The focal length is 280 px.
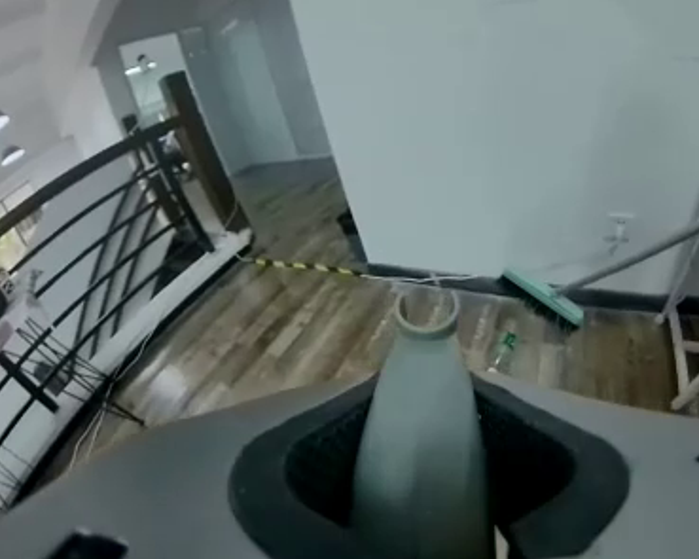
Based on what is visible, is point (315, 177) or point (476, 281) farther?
point (315, 177)

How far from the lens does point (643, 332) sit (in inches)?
26.81

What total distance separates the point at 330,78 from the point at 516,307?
1.105m

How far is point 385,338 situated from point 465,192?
63.8 cm

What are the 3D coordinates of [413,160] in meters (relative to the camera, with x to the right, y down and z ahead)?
(0.207, -0.402, 0.888)

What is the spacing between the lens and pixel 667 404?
0.503m

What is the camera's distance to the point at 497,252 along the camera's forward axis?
94.9 cm

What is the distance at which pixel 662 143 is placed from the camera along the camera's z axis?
0.396 meters

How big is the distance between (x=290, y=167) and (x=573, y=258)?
349.6cm

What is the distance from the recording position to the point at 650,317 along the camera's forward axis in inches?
27.35

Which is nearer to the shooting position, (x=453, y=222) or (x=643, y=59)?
(x=643, y=59)

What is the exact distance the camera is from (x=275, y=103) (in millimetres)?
3455

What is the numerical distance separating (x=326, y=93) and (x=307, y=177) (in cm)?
223.6

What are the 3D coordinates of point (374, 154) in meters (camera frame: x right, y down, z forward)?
(0.076, -0.446, 0.962)

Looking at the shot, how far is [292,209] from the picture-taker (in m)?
2.477

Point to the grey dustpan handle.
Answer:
[423,415]

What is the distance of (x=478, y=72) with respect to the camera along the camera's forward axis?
0.583 metres

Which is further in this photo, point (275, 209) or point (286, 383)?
point (275, 209)
